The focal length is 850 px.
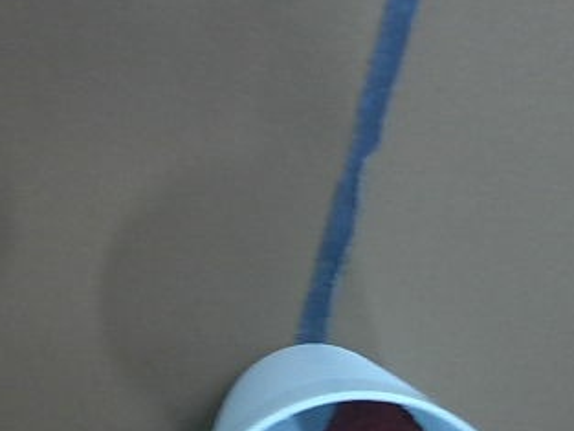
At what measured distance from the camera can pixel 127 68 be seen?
0.827 feet

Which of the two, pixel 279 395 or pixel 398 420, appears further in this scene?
pixel 398 420

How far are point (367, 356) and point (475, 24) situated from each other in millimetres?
107

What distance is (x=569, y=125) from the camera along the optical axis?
26.4cm

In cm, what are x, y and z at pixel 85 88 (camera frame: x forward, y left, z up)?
(25.2, 5.9, 3.7)

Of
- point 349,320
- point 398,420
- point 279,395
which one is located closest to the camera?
point 279,395

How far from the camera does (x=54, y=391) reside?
0.26m

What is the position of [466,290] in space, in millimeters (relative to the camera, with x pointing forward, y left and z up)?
(267, -56, -24)

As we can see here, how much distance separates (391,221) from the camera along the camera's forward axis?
0.26m

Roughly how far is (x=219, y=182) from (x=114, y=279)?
0.141ft

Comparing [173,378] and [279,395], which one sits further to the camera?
[173,378]

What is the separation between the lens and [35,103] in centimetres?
25.1

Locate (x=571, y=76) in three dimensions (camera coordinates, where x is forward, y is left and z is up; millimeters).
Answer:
(263, -88, 43)

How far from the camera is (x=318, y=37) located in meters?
0.26

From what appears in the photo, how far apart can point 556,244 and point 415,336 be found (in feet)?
0.17

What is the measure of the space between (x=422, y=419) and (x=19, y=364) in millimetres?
121

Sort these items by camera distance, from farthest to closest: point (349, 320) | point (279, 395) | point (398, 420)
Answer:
point (349, 320) > point (398, 420) > point (279, 395)

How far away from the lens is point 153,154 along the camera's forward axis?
0.26 m

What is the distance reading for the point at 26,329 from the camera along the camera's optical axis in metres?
0.26

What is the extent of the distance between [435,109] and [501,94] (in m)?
0.02

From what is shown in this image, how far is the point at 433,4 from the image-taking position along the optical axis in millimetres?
257
